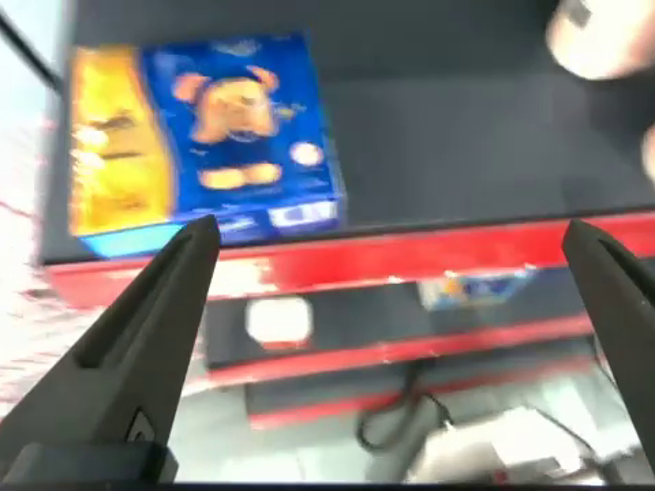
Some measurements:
Prompt: Which is at less depth: point column 191, row 280 or the yellow pack at column 109, row 137?
Response: Point column 191, row 280

Prompt: For the blue box at column 232, row 130 and point column 105, row 426, which is farther from the camera?
Response: The blue box at column 232, row 130

Prompt: Please tell me the depth of point column 437, row 431 as seen from the camera. Answer in inches. No need to be exact.
Response: 42 in

Prompt: Estimate the camera's range to point column 186, row 306. Answer in inches. No need to be exact.
Response: 4 in

Prompt: what depth is point column 71, row 97 at
Answer in inches. No need to be exact.
Response: 14 in

